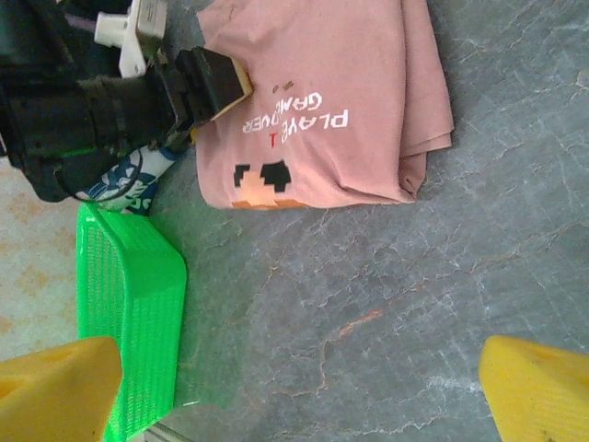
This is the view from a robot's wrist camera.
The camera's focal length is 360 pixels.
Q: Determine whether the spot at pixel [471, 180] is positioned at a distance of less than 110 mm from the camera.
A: No.
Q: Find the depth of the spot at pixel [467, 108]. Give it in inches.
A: 8.7 in.
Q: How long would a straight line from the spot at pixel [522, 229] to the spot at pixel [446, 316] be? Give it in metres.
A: 0.076 m.
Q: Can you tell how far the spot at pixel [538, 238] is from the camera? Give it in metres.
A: 0.197 m.
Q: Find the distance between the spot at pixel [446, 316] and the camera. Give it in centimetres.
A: 24.1 cm.
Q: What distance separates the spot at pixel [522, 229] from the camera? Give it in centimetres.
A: 20.3 cm.
